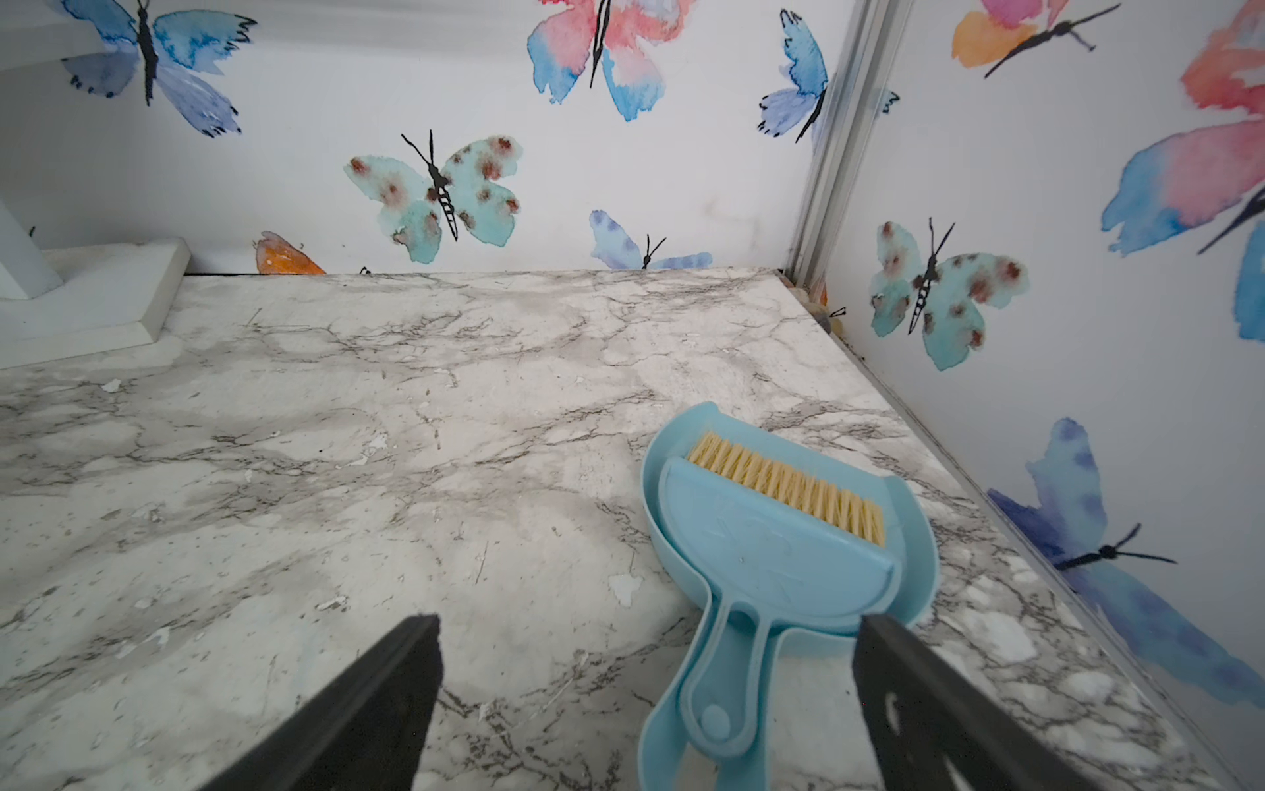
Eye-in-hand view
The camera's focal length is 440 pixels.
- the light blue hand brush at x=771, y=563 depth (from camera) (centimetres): 19.3
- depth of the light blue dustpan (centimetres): 18.7
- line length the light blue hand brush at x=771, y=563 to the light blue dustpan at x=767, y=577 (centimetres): 0.8
